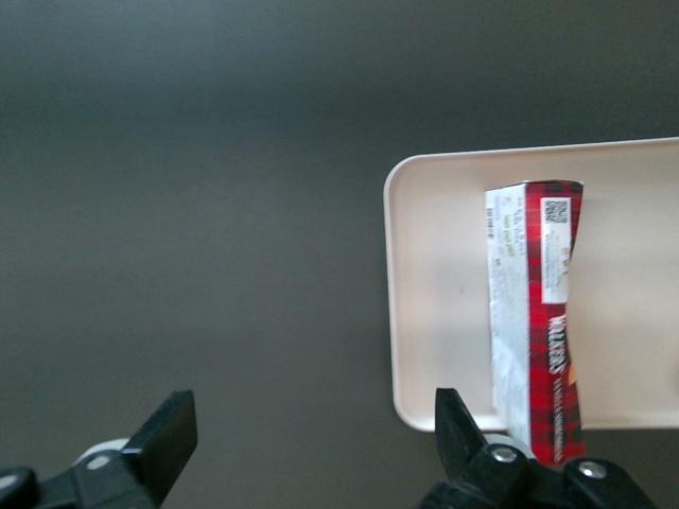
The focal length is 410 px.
What is the distance between the camera and pixel (207, 323)? A rough figure will do.
0.42 m.

What is the distance between the camera and pixel (82, 345)? A rough figure will do.
0.44 m.

From the camera's point of view, which is nearer: pixel (181, 392) or pixel (630, 132)?
Pixel (181, 392).

In three-dimensional space, how far apart are pixel (49, 190) and pixel (81, 250)? A rough figure will do.
0.07 m.

how far away is pixel (81, 250) from the camera in this shot
A rough figure will do.
0.42 m.

what is distance of pixel (338, 160) to the camera
A rough figure will do.
0.39 m.

Could you estimate how far pixel (49, 190) is from the camera? A rough figure will do.
0.42 m.

distance pixel (82, 345) and pixel (181, 392)
A rough figure will do.
0.37 m.

